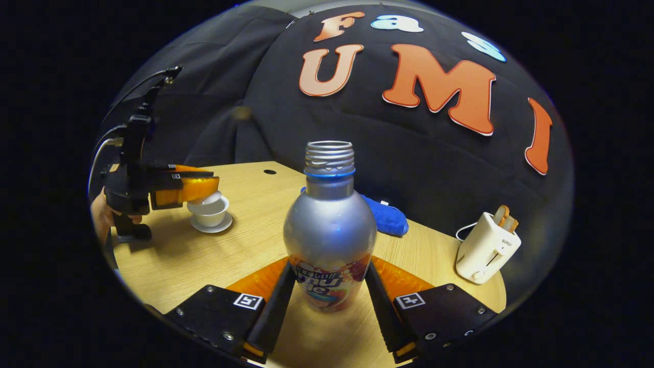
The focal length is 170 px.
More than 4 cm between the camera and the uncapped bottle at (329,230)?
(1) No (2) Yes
(2)
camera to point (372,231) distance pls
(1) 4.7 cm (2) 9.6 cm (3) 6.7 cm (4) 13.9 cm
(2)
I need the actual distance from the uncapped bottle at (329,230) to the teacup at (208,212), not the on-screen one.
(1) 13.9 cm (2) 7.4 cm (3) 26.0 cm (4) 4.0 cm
(3)
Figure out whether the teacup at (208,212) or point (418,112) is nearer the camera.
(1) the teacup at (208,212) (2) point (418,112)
(1)
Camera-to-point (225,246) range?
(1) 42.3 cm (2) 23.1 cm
(2)
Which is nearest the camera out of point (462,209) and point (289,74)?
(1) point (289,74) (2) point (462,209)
(2)
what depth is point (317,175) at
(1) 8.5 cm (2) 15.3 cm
(1)
